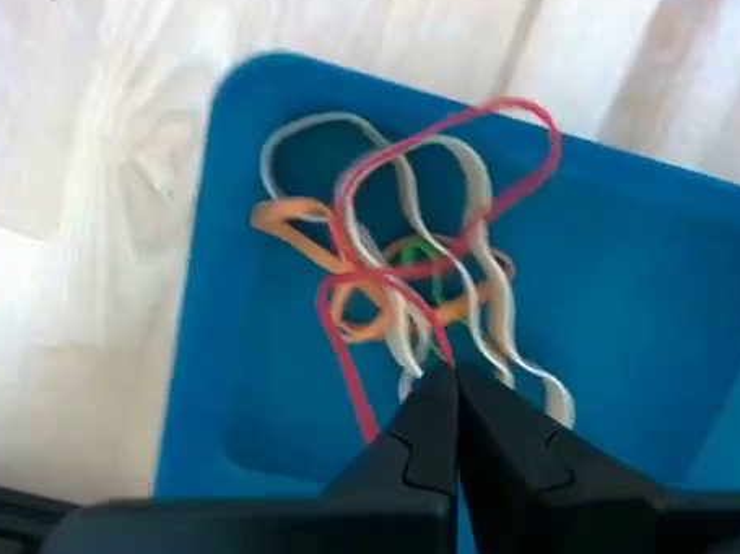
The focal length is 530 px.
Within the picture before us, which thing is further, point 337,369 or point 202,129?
point 337,369

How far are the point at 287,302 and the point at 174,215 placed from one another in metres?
0.055

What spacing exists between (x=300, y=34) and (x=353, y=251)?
8.0 cm

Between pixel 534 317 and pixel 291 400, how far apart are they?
113 millimetres

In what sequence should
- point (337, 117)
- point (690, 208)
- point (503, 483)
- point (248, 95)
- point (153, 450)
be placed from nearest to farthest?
point (503, 483), point (248, 95), point (337, 117), point (690, 208), point (153, 450)

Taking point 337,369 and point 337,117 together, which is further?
point 337,369

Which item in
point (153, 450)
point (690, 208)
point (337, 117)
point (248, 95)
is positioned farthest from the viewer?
point (153, 450)

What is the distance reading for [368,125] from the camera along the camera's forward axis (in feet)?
0.642

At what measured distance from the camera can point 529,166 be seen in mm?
207

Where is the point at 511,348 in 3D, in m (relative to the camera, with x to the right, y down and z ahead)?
(0.061, 0.031, 0.224)

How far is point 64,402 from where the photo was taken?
0.750 feet

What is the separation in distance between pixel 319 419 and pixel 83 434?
10.2 cm

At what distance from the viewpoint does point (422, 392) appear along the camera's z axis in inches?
3.47

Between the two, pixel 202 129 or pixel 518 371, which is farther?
pixel 518 371

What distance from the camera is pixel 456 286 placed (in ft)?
0.712

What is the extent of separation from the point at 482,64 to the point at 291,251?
4.05 inches

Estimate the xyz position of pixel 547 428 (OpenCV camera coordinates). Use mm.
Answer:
(25, 21, 72)

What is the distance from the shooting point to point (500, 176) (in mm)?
209

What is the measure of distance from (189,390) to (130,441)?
77mm

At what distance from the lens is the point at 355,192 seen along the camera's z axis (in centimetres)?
20.5

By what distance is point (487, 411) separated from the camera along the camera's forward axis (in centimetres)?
7.9

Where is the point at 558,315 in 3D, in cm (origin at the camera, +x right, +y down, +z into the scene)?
(8.3, 1.7, 22.8)

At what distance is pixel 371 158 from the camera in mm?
198
